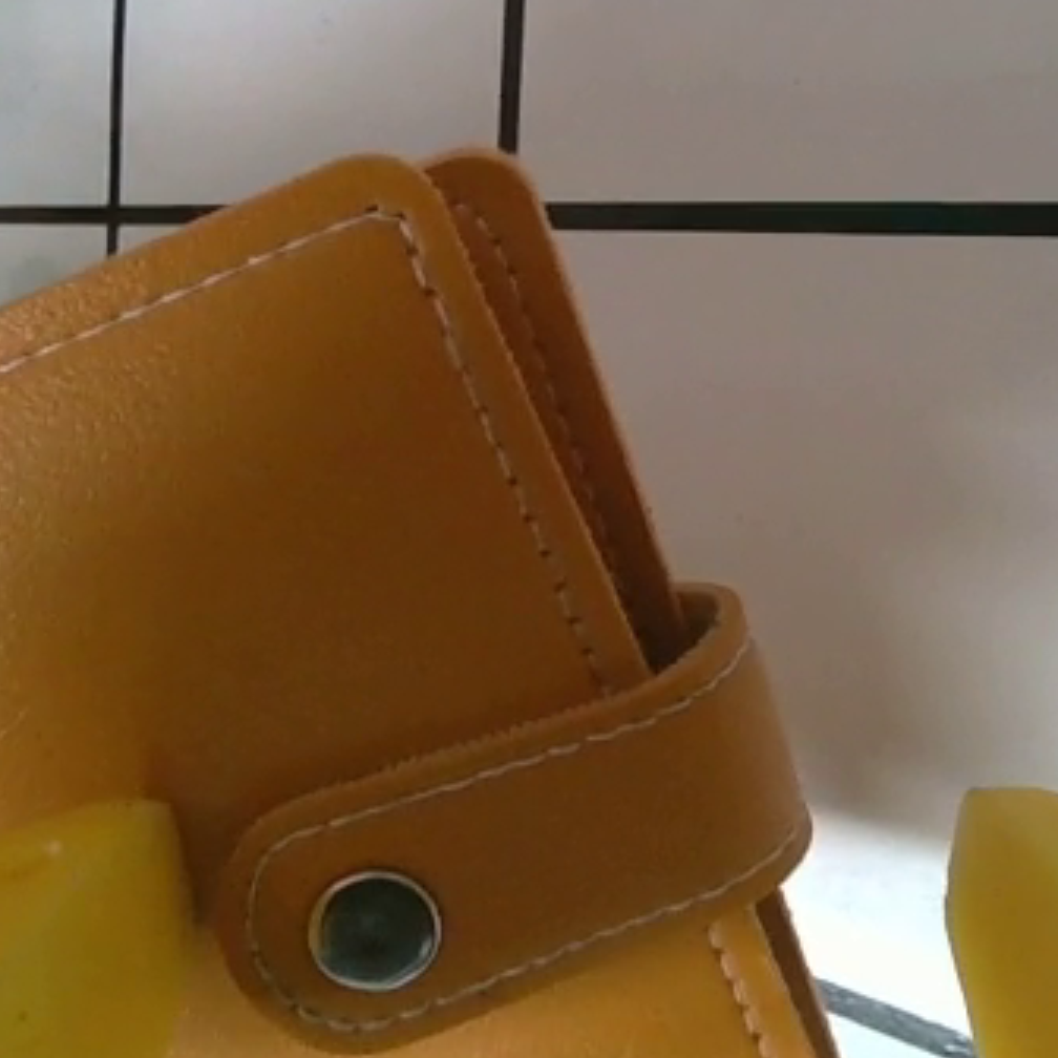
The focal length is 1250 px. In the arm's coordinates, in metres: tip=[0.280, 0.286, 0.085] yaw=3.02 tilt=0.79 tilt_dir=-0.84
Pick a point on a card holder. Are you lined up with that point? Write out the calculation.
Card holder: at (99, 640)
Where the gripper would land if it went straight down: (565, 859)
Offset right in the picture ≈ -0.017 m
Offset up in the picture ≈ 0.018 m
Picture right, in the arm's axes = (cos(yaw), sin(yaw)) = (cos(3.02), sin(3.02)) = (-0.993, 0.121)
Picture up, in the arm's axes = (-sin(yaw), cos(yaw)) = (-0.121, -0.993)
Move = offset right · picture right + offset up · picture up = -0.017 · (-0.993, 0.121) + 0.018 · (-0.121, -0.993) = (0.015, -0.020) m
New position = tip + move = (0.280, 0.286) + (0.015, -0.020) = (0.295, 0.266) m
Length of the move = √(0.015² + (-0.020)²) = 0.025 m
Lined up (within 0.02 m)? 0.025 ≥ 0.02, so no
